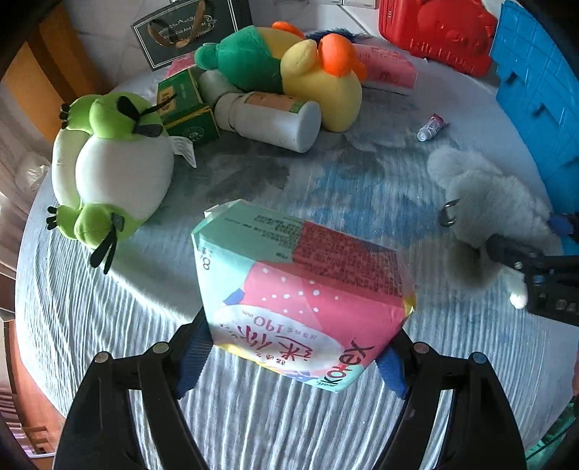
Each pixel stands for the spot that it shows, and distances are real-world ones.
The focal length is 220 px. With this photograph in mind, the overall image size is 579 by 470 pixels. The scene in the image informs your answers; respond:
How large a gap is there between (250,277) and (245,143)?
18.8 cm

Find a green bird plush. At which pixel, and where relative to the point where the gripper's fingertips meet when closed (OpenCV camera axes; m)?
[109, 163], offset (-0.129, -0.093, -0.016)

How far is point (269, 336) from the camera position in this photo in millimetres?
85

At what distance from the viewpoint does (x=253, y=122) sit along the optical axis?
173 mm

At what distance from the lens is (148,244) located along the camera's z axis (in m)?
0.184

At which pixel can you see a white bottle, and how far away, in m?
[268,116], 0.164 m

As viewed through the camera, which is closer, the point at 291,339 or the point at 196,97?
the point at 291,339

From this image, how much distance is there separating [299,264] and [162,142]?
166 mm

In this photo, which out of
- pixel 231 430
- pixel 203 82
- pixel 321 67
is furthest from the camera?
pixel 203 82

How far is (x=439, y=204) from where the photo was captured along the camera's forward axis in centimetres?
17.2

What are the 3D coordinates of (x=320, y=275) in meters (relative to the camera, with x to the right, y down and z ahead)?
(0.011, 0.011, 0.072)

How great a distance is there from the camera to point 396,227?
0.550 ft

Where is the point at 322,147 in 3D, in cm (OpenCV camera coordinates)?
(3.5, -9.4, 20.5)

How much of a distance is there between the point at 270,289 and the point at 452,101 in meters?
0.412

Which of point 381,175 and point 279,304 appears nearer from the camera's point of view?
point 279,304

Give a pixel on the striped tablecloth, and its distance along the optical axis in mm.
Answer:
[109, 325], 158 mm

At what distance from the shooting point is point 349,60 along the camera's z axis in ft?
0.457

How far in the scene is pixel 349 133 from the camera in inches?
8.27

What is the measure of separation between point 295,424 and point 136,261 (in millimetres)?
197

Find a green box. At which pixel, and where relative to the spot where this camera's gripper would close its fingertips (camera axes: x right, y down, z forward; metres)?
(181, 105), offset (-0.110, -0.178, 0.050)

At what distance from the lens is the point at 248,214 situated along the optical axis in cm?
9.0
